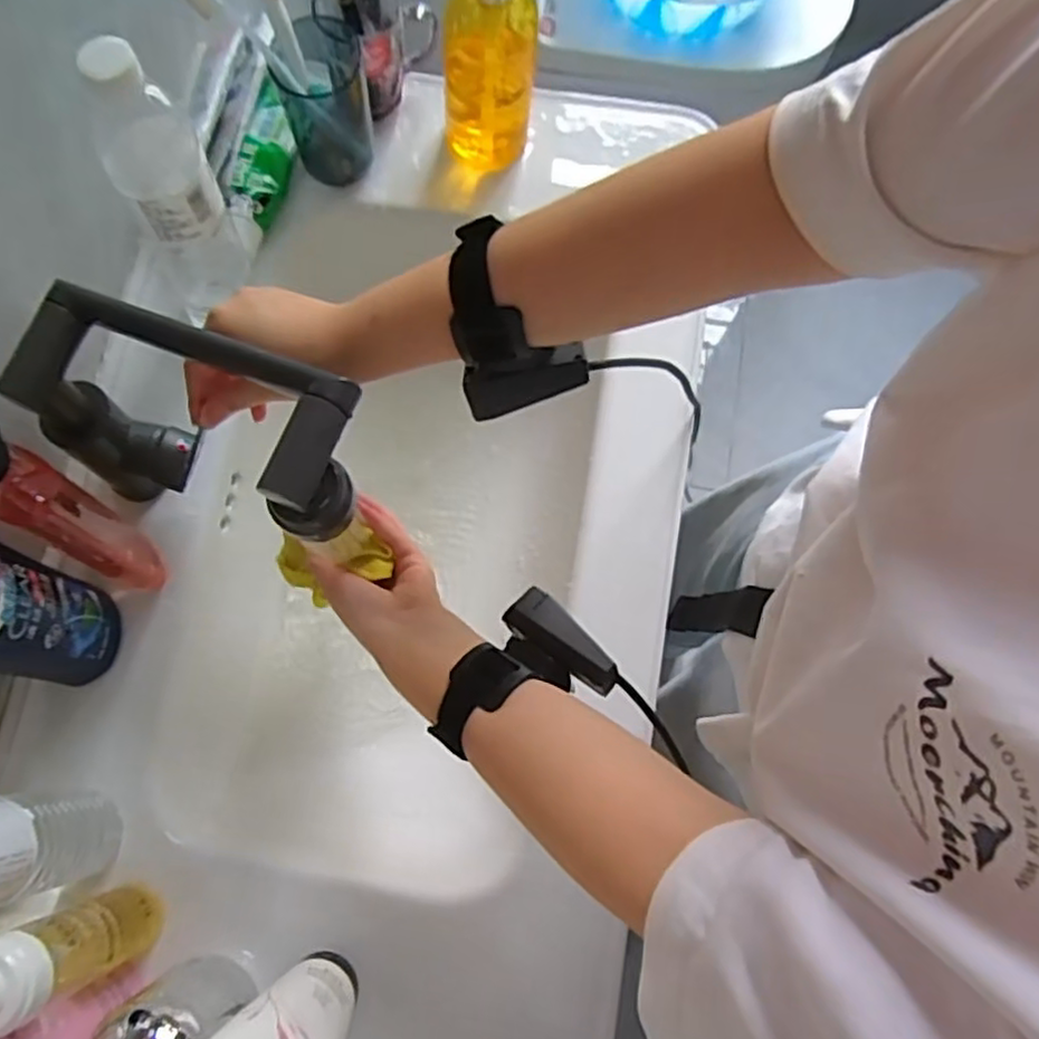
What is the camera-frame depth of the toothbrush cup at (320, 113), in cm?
58.5
